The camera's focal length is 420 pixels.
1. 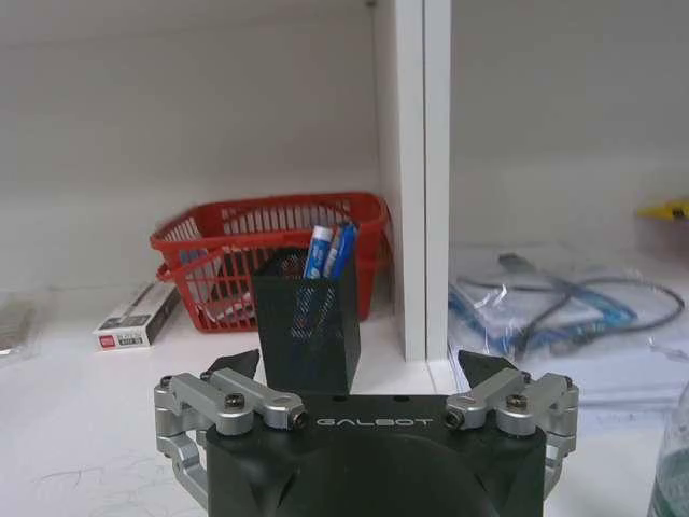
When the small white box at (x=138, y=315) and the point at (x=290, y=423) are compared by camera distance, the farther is the small white box at (x=138, y=315).
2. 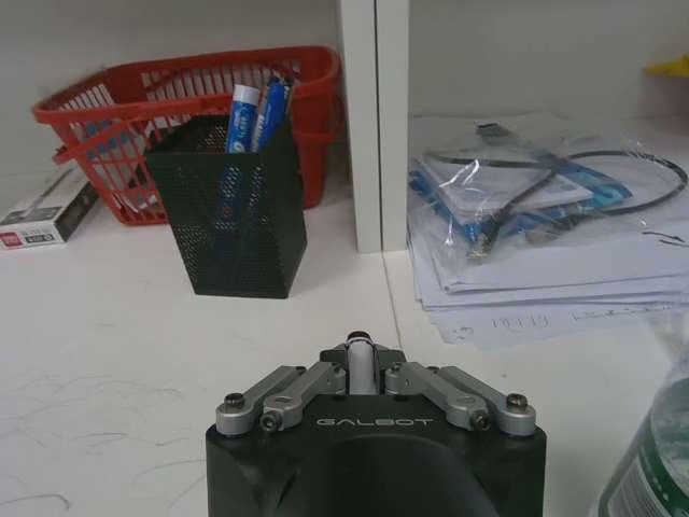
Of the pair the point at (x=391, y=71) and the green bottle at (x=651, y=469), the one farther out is the point at (x=391, y=71).
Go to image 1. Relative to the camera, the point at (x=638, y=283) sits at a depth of 44.4 centimetres.
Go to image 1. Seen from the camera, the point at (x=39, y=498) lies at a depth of 28.1 centimetres.
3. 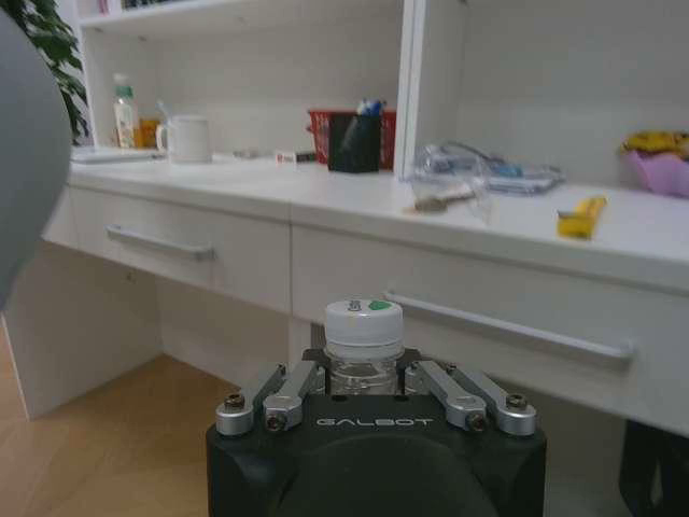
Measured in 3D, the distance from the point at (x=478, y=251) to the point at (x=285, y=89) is 91.4 centimetres.
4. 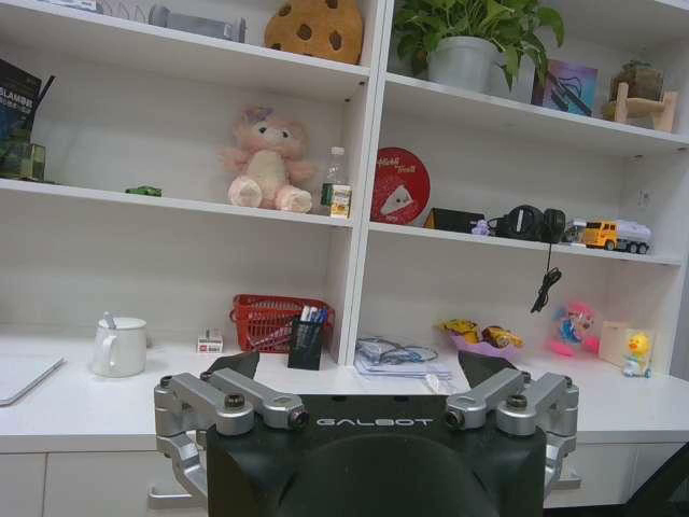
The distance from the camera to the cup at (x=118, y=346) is 77.2 centimetres.
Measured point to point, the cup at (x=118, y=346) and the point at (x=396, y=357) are 61.0 centimetres apart.
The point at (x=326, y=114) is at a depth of 117.9 centimetres.
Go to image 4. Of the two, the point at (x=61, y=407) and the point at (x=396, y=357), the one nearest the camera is the point at (x=61, y=407).
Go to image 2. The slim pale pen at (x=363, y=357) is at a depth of 19.7 centimetres.
